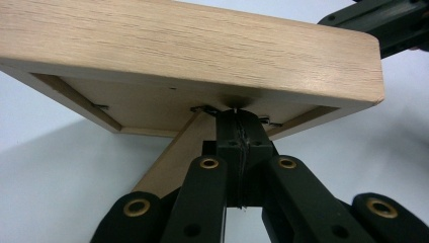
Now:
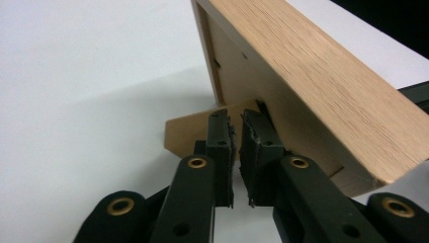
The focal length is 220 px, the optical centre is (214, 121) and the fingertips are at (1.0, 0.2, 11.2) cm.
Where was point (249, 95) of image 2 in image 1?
[182, 104]
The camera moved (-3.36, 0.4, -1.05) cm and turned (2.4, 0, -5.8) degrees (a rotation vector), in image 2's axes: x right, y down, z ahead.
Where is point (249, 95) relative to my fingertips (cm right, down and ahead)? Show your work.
Match in image 1: (182, 104)
Lens distortion: small
Without the rotation = (182, 104) rotated by (-2.4, 0, 5.8) degrees = (183, 110)
Shift in x = 183 - 249 = -66 px
Pixels from centre = 183 - 214 = -31 px
Depth = (focal length * move right - pixels from centre * move ahead) / shift = (220 * (-3.36) - (-31) * (-1.05)) / (-66) = (-739.2 - 32.55) / (-66) = -771.75 / (-66) = 11.7 cm
Right of the camera = (x - centre x) * depth / focal length = (249 - 214) * 11.7 / 220 = 1.9 cm
Down from the camera = (y - centre y) * depth / focal length = (95 - 121) * 11.7 / 220 = -1.4 cm
From the fingertips = (right, down, depth) - fingertips = (1.9, -1.4, 11.7) - (1.0, 0.2, 11.2) = (0.9, -1.6, 0.5) cm
Between the fingers? maybe
